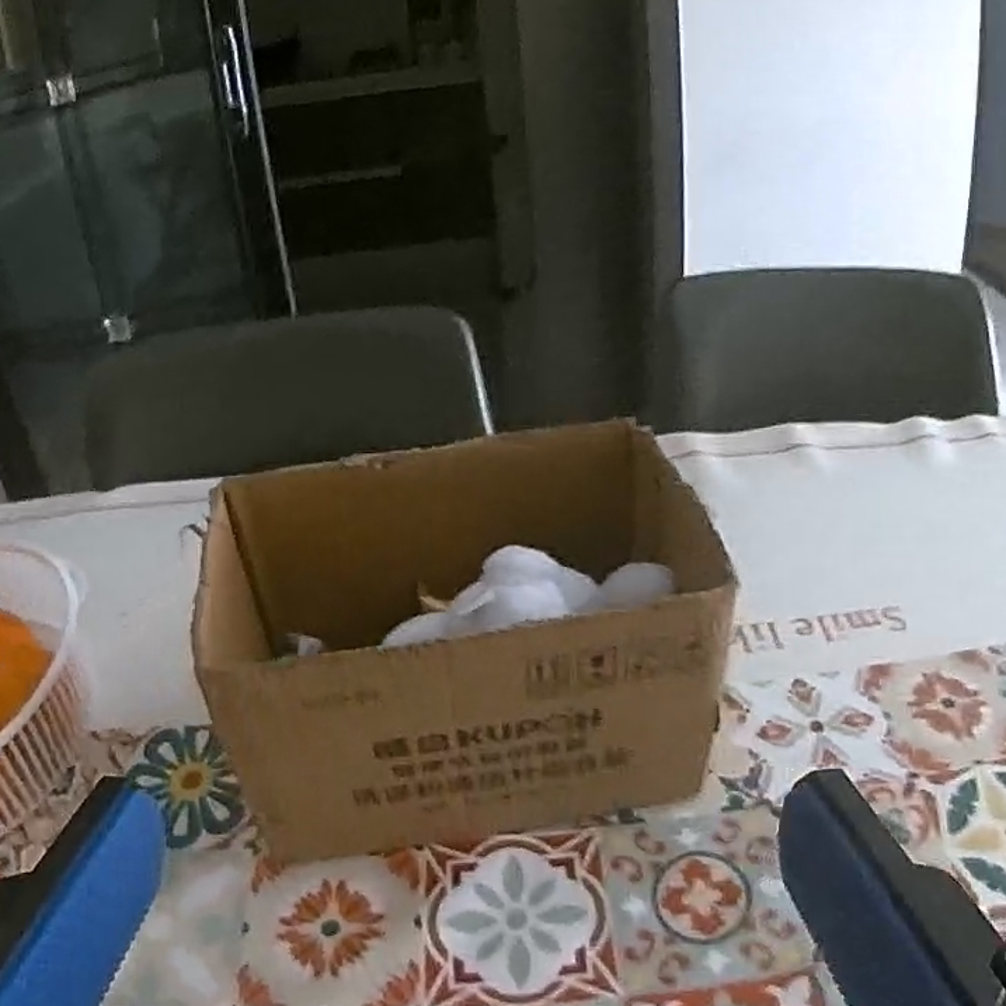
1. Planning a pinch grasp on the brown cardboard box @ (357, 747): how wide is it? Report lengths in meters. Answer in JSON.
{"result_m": 0.226}
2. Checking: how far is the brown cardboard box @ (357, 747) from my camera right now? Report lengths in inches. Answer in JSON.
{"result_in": 14.9}
